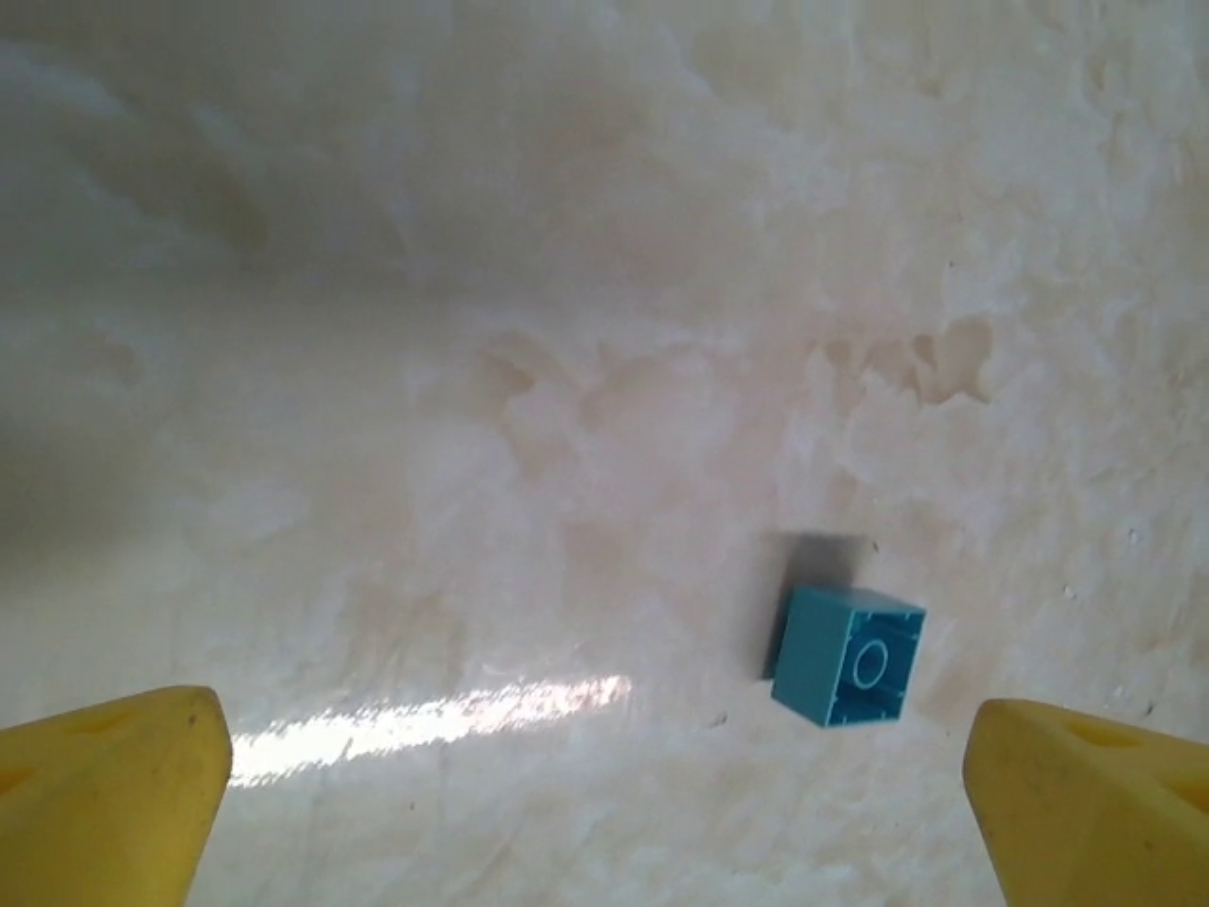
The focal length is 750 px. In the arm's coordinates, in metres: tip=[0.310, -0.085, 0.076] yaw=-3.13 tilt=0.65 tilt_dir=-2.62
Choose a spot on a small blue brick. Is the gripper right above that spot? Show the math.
Small blue brick: at (851, 654)
Where the gripper would land: (420, 591)
Error right in the image ≈ 0.106 m
Error up in the image ≈ -0.029 m
Image right, in the arm's axes = (cos(yaw), sin(yaw)) = (cos(-3.13), sin(-3.13)) = (-1.000, -0.012)
Image up, in the arm's axes = (-sin(yaw), cos(yaw)) = (0.012, -1.000)
Move = error right × image right + error up × image up = 0.106 × (-1.000, -0.012) + (-0.029) × (0.012, -1.000) = (-0.106, 0.028) m
New position = tip + move = (0.310, -0.085) + (-0.106, 0.028) = (0.204, -0.057) m
Length of the move = √((-0.106)² + 0.028²) = 0.110 m
Lined up (within 0.02 m)? 0.110 ≥ 0.02, so no
